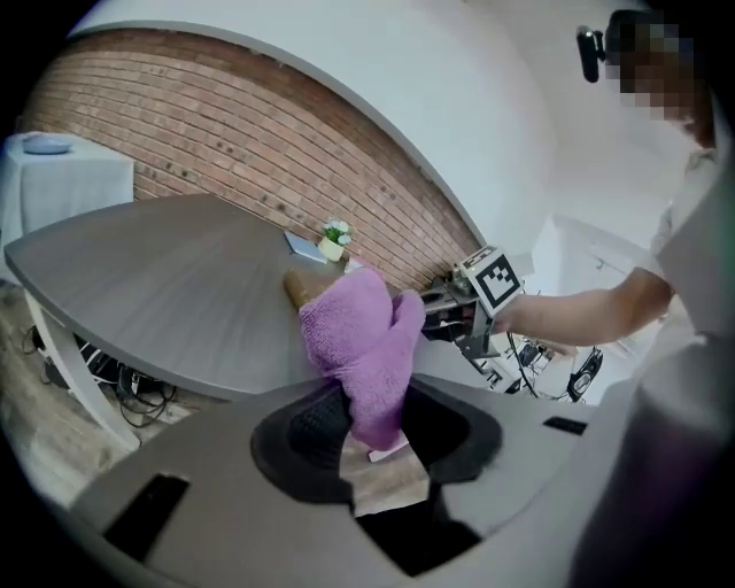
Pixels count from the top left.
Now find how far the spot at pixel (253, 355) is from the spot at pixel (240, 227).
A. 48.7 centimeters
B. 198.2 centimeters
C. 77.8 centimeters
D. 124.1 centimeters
A.
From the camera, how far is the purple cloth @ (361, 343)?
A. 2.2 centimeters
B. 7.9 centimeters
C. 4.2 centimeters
B.
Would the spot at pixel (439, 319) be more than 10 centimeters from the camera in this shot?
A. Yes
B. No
A.
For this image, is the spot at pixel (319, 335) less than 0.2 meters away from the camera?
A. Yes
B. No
A.
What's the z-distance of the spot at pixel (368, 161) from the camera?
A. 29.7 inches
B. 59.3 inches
A.
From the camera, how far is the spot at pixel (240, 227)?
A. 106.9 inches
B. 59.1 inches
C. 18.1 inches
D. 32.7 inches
C.
